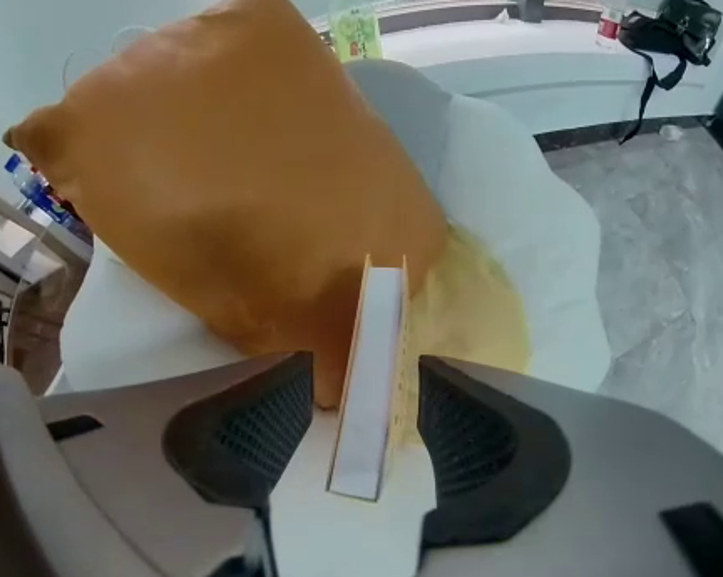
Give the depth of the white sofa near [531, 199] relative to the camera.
Around 15.4 inches.
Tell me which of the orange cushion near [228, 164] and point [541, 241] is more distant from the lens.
Point [541, 241].
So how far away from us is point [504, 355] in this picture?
Around 14.6 inches.
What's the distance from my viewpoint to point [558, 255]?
Around 14.9 inches.
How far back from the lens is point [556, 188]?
Around 15.0 inches.
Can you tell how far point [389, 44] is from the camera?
Around 18.7 inches.
